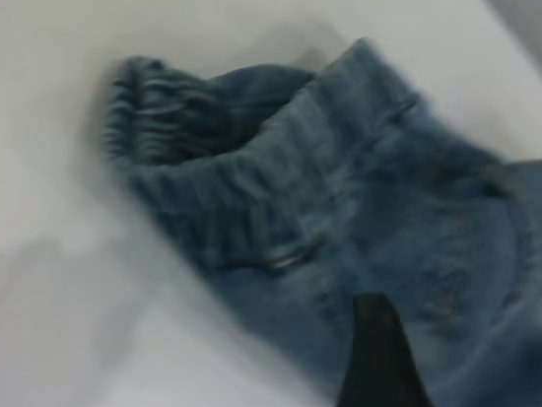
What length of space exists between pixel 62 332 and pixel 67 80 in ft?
0.322

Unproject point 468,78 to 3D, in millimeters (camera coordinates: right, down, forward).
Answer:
(141, -90, 436)

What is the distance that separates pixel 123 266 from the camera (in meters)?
0.247

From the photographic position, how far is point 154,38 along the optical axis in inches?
10.48

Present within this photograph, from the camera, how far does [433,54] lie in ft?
1.343

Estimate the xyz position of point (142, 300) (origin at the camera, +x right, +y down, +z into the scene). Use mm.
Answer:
(-53, 40, 249)

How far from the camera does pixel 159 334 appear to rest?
24.9cm

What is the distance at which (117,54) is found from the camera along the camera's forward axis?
10.00 inches

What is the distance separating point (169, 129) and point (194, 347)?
0.305 ft

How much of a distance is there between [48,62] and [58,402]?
0.128m

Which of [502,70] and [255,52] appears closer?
[255,52]

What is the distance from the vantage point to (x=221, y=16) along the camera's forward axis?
0.291 m

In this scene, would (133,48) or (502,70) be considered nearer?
(133,48)

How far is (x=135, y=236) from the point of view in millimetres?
251

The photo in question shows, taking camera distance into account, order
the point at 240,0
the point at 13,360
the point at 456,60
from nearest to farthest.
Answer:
the point at 13,360 → the point at 240,0 → the point at 456,60

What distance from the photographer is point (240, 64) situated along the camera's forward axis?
29.8 centimetres

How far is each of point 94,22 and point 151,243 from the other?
94mm

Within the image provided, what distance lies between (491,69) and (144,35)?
296 mm

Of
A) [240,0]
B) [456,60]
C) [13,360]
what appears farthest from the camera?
[456,60]

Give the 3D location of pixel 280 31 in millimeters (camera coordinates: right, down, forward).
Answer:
(5, -90, 317)

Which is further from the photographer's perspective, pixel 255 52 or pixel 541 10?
pixel 541 10

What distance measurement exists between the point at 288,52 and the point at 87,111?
12.1 cm

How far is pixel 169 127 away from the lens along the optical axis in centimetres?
23.5
